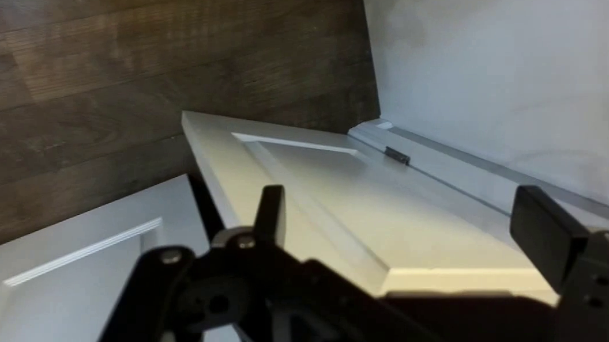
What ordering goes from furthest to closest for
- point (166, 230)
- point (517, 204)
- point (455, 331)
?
1. point (166, 230)
2. point (517, 204)
3. point (455, 331)

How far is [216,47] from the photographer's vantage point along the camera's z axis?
3.427ft

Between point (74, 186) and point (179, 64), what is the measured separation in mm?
381

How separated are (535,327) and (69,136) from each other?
42.84 inches

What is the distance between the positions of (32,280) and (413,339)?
0.91 m

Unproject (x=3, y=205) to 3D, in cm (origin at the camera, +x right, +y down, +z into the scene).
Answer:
(-67.9, 7.7, 98.8)

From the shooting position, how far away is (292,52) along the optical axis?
111.1cm

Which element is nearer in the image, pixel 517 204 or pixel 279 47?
pixel 517 204

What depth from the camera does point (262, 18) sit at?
1.06 metres

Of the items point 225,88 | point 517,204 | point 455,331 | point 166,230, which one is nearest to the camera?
point 455,331

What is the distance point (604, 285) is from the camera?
0.292 ft

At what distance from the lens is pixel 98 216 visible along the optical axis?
99.9 cm

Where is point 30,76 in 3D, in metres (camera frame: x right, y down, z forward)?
(-0.589, -0.204, 0.934)

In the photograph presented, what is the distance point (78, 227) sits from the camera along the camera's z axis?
98.1cm

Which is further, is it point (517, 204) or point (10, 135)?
point (10, 135)

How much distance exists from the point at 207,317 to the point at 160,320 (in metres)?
0.03

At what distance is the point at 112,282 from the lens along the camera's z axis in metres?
0.72

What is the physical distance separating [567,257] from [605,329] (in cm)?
5.5

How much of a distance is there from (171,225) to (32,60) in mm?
478

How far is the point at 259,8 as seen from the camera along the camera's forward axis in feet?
3.44

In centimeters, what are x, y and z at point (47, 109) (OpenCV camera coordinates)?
(-57.2, -13.7, 96.5)

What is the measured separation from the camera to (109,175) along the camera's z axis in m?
1.05
